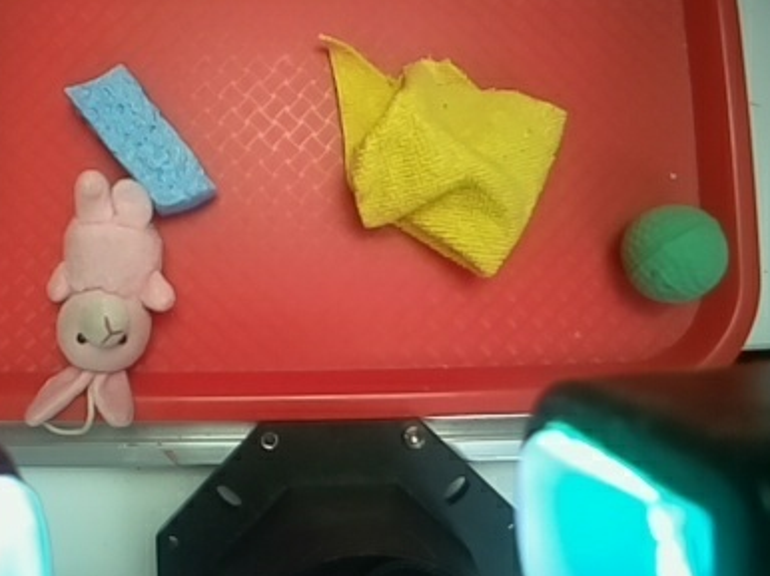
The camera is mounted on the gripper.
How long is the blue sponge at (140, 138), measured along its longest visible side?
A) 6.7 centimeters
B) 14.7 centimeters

A

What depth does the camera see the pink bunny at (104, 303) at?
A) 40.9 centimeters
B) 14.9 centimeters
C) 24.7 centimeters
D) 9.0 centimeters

C

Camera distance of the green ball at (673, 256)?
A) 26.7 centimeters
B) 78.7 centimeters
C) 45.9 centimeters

A

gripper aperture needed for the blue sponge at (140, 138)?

2.5 centimeters

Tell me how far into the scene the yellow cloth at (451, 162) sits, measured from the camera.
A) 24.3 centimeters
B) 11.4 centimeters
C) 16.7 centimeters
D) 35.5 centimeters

A

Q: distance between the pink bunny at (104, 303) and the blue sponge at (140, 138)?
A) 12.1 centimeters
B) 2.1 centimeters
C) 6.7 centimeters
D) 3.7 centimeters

C

